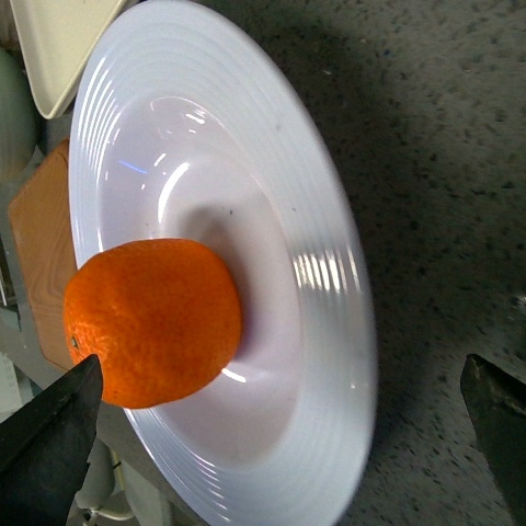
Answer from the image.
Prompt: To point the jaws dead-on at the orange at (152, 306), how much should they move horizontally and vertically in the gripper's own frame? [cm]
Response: 4 centimeters to the left; 2 centimeters down.

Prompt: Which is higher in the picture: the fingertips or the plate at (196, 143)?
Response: The plate at (196, 143).

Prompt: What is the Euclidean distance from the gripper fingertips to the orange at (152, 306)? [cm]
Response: 7 centimeters.

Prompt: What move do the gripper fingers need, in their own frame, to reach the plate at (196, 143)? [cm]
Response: 2 centimeters to the left; 3 centimeters up; 10 centimeters forward.

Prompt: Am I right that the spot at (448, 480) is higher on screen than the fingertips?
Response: No.

